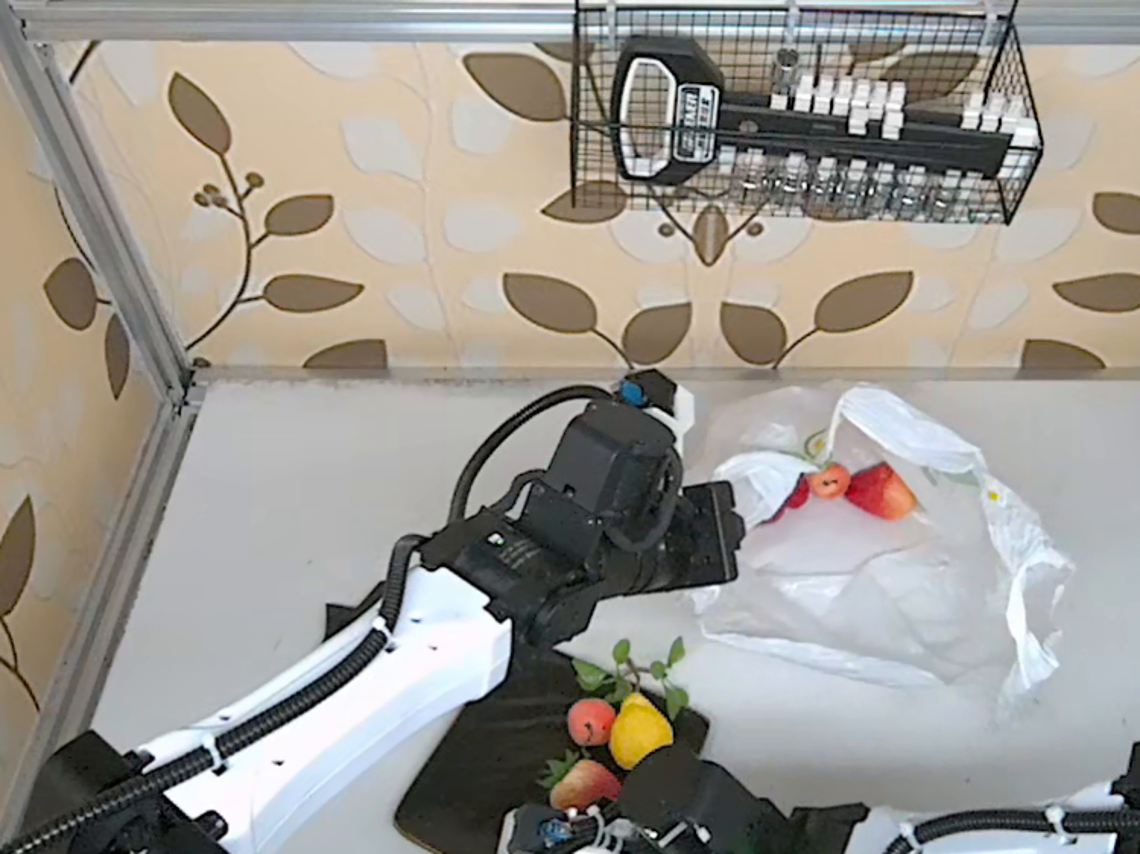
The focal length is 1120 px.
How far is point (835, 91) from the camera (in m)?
0.833
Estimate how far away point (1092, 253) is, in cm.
113.3
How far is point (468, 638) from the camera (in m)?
0.551
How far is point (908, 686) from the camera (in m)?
0.874
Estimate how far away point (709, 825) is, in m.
0.644
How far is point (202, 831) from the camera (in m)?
0.443
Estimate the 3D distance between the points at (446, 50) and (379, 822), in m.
0.659
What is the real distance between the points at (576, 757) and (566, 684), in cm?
8.9
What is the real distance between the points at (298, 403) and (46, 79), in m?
0.390
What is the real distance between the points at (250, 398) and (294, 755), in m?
0.825
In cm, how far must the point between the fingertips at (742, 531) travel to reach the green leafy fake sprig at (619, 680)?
22.1
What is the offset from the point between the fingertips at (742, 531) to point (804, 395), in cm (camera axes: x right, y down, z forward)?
7.1, -11.3, 17.1
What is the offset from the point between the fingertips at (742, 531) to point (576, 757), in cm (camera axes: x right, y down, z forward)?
-12.5, 18.5, 7.9
